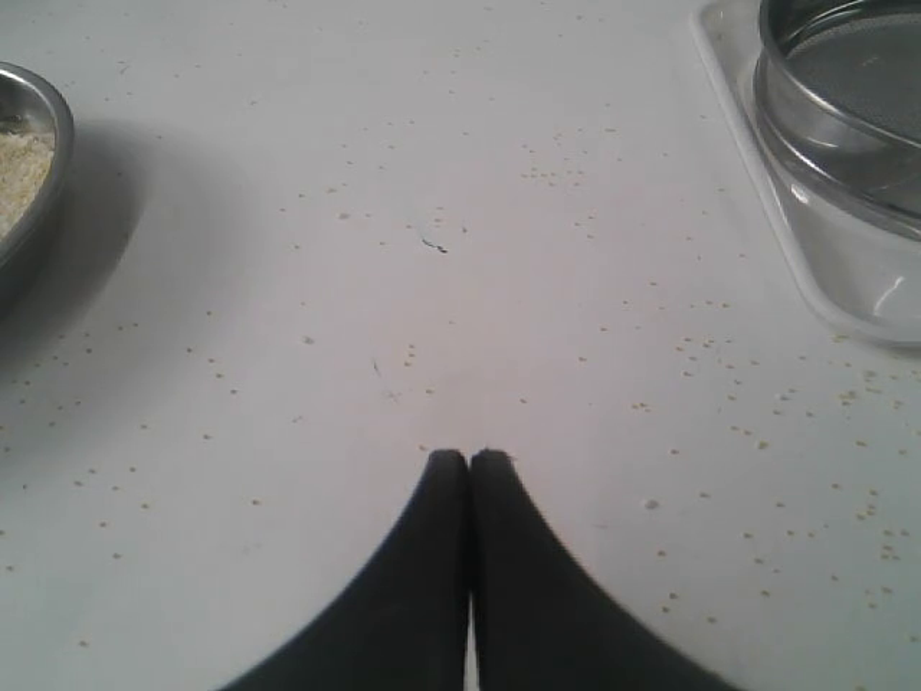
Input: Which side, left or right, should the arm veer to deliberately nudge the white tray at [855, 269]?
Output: right
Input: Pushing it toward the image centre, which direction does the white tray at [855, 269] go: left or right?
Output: left
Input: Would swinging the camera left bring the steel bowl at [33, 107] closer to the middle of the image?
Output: yes
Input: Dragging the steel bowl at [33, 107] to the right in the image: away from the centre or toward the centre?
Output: toward the centre
